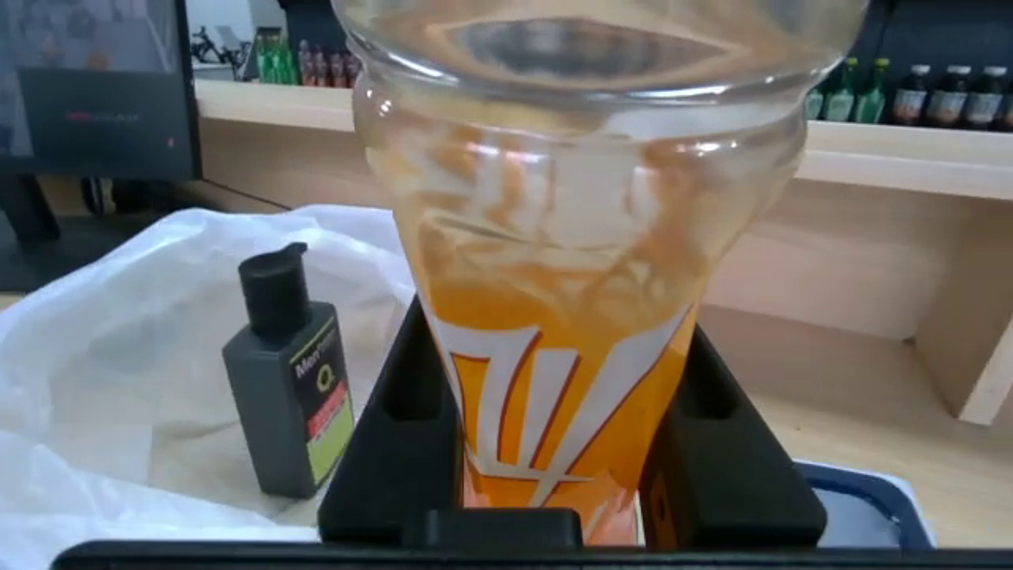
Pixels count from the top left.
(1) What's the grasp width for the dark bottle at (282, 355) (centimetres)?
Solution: It measures about 6.2 cm.
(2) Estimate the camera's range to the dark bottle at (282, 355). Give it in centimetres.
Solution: The camera is 25.3 cm from the dark bottle at (282, 355).
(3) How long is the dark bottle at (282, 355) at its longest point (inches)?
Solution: About 5.4 in.
